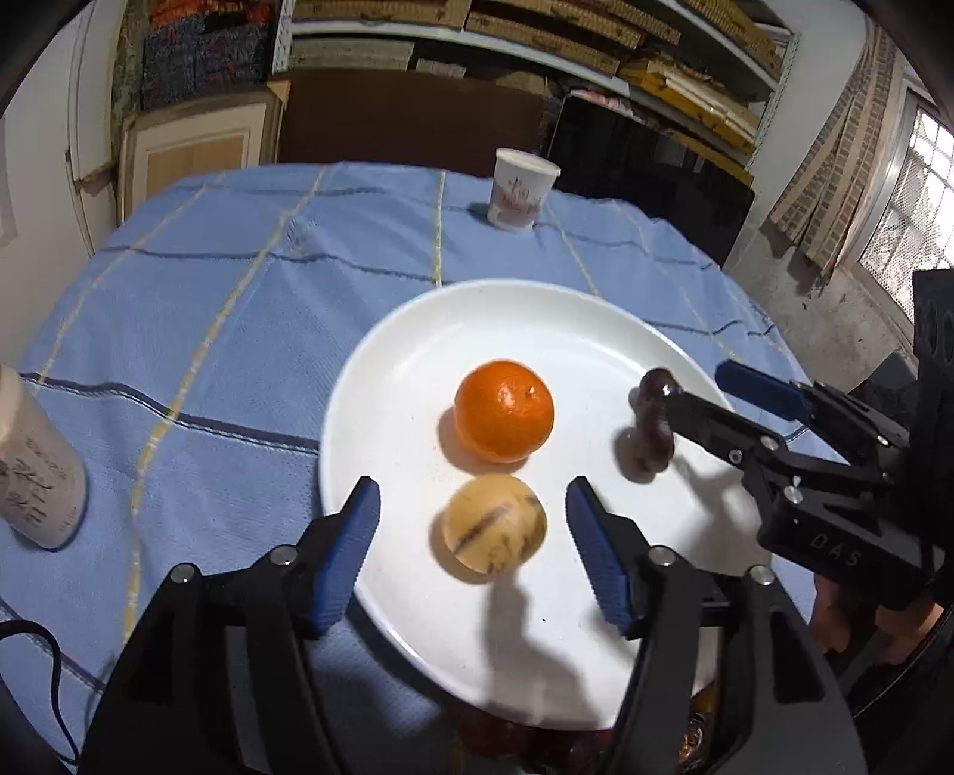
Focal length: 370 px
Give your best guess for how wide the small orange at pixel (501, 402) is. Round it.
4 cm.
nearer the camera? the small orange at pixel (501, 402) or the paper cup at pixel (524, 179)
The small orange.
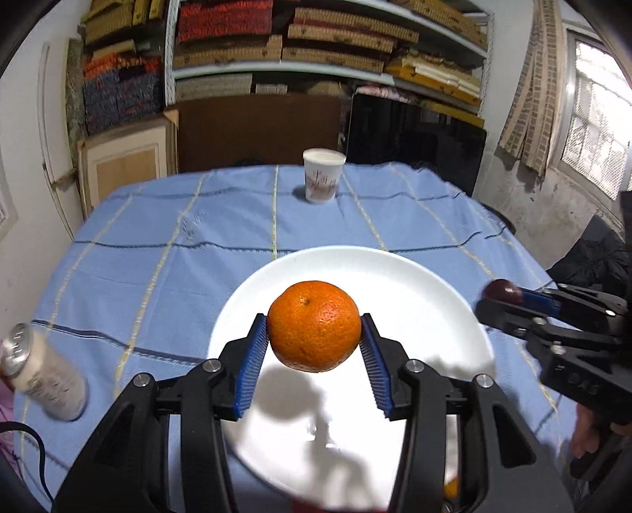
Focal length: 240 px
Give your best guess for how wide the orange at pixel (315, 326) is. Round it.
4 cm.
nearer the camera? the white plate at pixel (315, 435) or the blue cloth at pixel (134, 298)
The white plate.
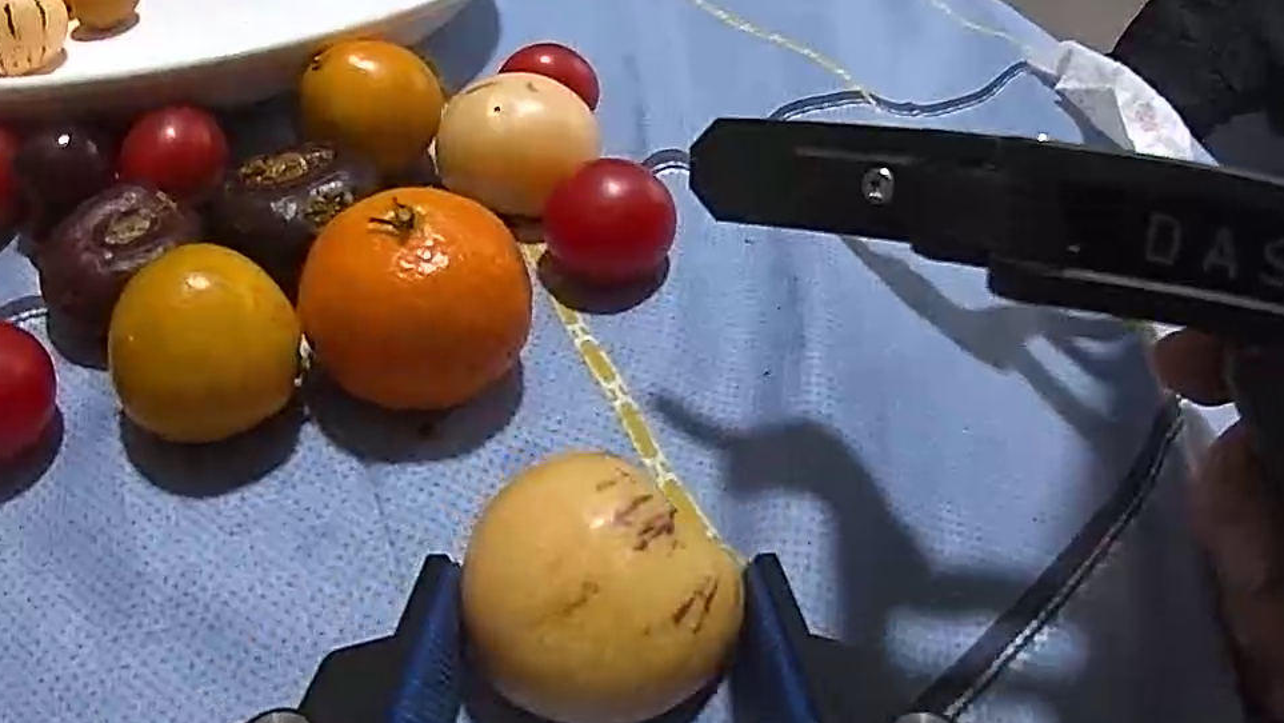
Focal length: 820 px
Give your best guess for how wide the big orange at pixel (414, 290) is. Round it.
4 cm.
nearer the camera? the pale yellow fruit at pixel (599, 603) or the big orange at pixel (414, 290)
The pale yellow fruit.
